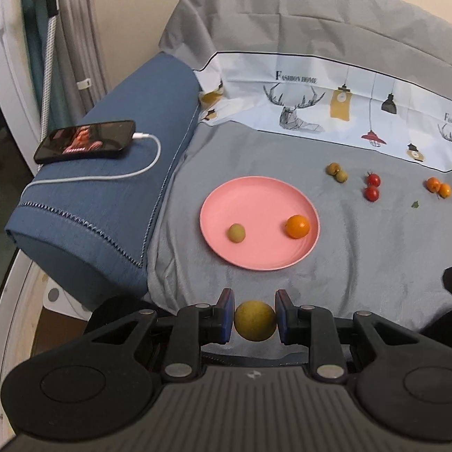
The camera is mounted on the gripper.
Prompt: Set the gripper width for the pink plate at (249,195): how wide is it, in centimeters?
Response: 20.1

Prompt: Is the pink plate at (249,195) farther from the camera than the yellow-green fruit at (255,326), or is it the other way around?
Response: pink plate

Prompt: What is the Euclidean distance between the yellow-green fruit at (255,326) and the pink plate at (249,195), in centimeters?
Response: 37.2

